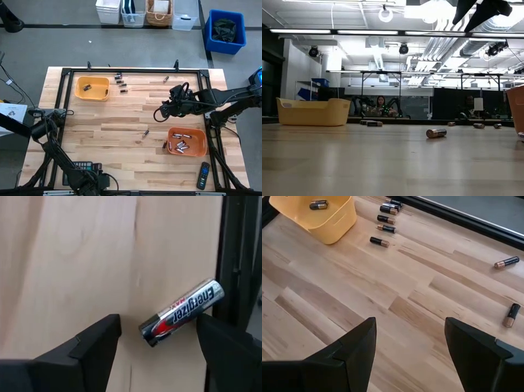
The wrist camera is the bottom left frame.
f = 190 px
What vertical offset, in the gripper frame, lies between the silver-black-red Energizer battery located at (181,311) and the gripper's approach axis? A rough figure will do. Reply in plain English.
To bring the jaws onto the silver-black-red Energizer battery located at (181,311) vertically in the wrist view, the gripper should travel 10 millimeters up.
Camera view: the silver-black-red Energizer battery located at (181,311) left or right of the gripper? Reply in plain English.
With respect to the fingers, the silver-black-red Energizer battery located at (181,311) is located on the right.
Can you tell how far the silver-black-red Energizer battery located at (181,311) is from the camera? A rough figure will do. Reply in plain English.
Measured from the camera, the silver-black-red Energizer battery located at (181,311) is 100 millimeters away.
